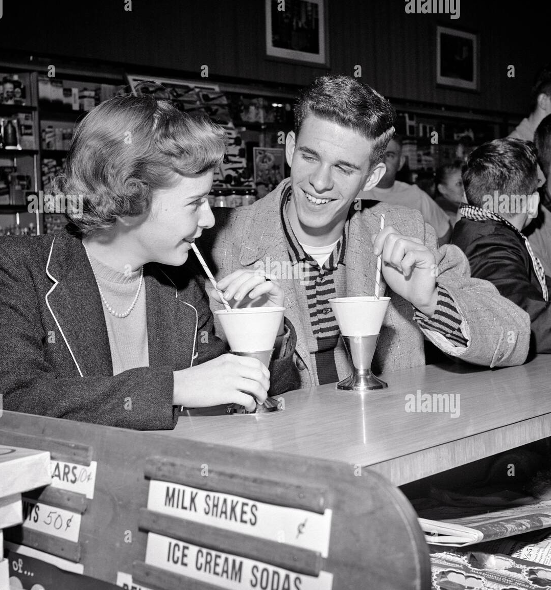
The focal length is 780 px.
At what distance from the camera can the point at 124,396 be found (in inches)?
51.4

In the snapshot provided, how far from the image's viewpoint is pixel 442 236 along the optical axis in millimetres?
5974

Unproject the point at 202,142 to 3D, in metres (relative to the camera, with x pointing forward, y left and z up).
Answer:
(1.69, 0.16, 0.33)

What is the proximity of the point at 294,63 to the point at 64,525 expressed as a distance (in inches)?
254

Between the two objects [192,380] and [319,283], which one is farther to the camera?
[319,283]

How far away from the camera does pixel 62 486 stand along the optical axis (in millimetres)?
1097

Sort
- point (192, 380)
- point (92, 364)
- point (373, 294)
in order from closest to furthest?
point (192, 380) < point (92, 364) < point (373, 294)

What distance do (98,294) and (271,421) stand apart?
0.55 metres

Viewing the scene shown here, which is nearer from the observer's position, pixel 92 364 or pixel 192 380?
pixel 192 380

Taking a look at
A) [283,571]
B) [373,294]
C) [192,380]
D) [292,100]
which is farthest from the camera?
[292,100]

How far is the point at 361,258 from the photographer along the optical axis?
224cm

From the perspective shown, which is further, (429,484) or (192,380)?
(429,484)

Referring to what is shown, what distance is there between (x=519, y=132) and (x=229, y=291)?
11.2 ft

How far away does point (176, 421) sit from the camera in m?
1.34

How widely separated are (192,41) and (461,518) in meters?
5.55

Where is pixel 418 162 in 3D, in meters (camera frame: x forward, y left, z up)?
(8.50, -1.57, 1.45)

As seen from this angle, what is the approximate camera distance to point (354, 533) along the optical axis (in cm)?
83

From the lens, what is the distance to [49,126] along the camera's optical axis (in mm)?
5866

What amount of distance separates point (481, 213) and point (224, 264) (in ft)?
3.16

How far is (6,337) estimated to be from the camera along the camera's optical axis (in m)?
1.44

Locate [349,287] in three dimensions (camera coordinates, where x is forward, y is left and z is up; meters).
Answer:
(2.22, -0.21, 0.02)

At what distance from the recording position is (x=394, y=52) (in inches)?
315

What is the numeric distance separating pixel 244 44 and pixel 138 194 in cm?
536
